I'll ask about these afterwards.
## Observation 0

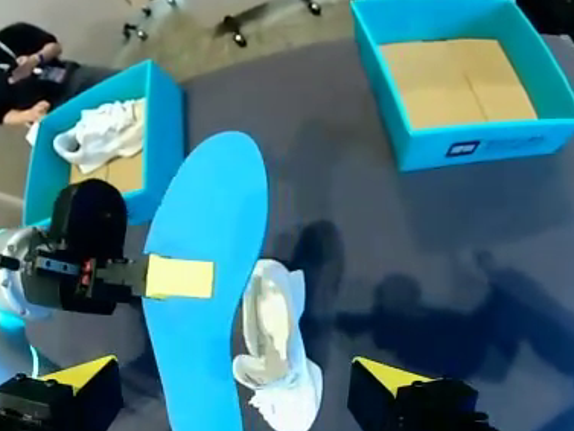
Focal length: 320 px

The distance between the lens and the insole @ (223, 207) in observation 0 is 209 mm.
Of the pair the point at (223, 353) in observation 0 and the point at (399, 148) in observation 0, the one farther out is the point at (399, 148) in observation 0.
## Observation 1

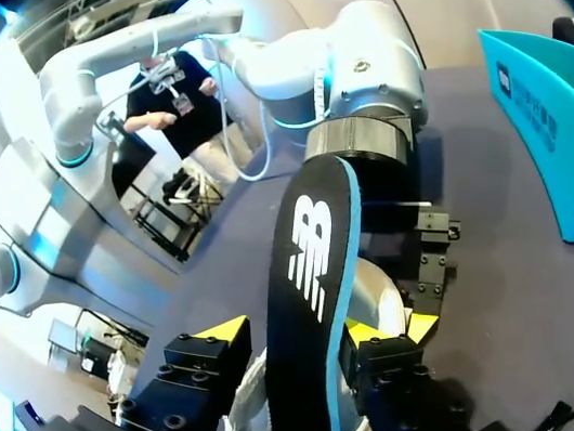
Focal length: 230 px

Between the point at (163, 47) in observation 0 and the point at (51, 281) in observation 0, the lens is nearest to the point at (51, 281) in observation 0.
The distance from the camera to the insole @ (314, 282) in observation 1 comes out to 98 mm.
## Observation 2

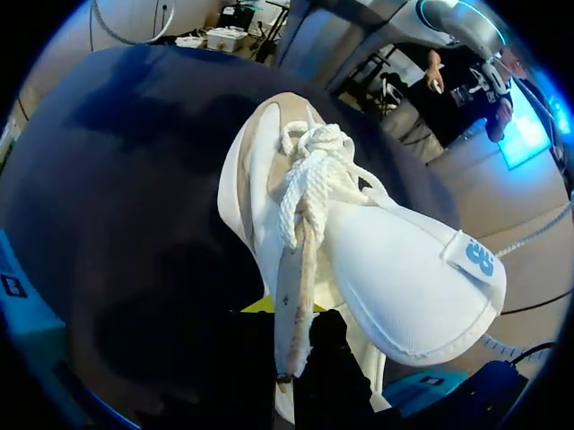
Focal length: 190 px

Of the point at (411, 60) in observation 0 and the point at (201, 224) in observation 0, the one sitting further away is the point at (411, 60) in observation 0.
